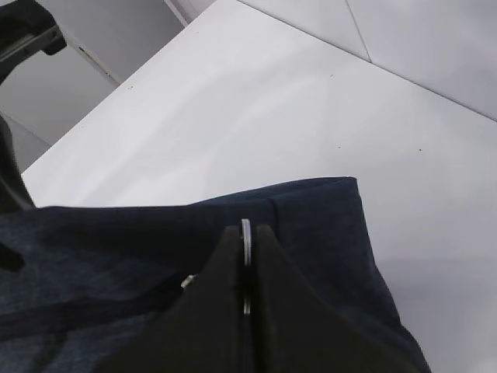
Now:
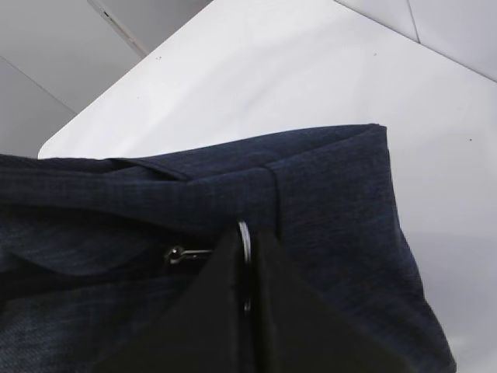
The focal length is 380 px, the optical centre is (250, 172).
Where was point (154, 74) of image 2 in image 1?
[127, 103]
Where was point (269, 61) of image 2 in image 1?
[237, 86]
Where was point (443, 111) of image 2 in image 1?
[395, 125]
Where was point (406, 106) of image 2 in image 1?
[362, 122]
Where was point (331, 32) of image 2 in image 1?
[293, 57]
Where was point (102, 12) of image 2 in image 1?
[78, 48]
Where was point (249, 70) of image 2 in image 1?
[218, 95]
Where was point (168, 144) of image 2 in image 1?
[140, 170]
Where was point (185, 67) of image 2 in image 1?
[157, 95]
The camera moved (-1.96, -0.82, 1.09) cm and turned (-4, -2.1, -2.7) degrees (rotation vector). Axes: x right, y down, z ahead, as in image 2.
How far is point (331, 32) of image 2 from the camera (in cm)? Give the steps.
In image 1: (293, 57)
Lens distortion: small
Without the rotation = (293, 57) rotated by (4, 2.1, 2.7) degrees = (315, 29)
Disparity in x = 315 − 331 = -16 px
Pixels from centre = 315 − 250 = 65 px
Depth = (focal length × move right − pixels from centre × move ahead) ÷ disparity = (380 × (-1.96) − 65 × 1.09) ÷ (-16) = (-744.8 − 70.85) ÷ (-16) = -815.65 ÷ (-16) = 51.0 cm
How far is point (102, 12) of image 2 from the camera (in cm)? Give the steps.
In image 1: (78, 48)
Lens distortion: small
Without the rotation = (78, 48) rotated by (4, 2.1, 2.7) degrees = (97, 12)
Disparity in x = 97 − 102 = -5 px, too small to triangulate
Depth ≈ 78.8 cm
